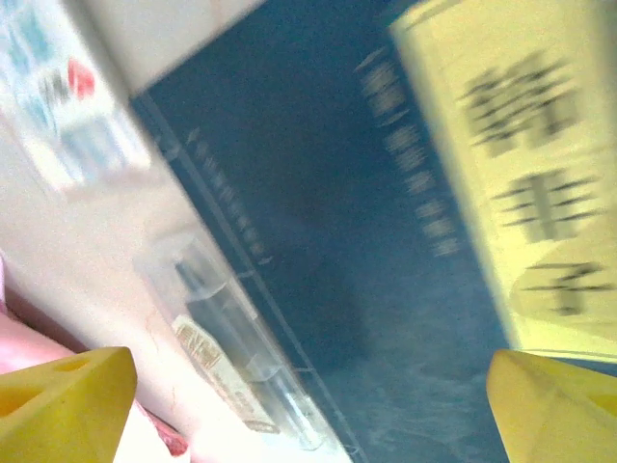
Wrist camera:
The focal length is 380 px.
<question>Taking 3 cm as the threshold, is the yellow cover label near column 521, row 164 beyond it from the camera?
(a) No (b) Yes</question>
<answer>(b) Yes</answer>
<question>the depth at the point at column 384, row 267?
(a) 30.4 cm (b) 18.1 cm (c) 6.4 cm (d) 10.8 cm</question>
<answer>(d) 10.8 cm</answer>
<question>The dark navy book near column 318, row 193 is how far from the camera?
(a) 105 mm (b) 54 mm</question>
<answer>(a) 105 mm</answer>
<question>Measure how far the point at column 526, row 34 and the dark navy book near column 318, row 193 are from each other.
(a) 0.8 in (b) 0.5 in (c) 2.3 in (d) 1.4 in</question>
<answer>(c) 2.3 in</answer>
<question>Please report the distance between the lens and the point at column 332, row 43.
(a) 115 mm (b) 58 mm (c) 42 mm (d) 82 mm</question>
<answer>(d) 82 mm</answer>
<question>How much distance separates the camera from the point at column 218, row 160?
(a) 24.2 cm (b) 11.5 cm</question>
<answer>(b) 11.5 cm</answer>
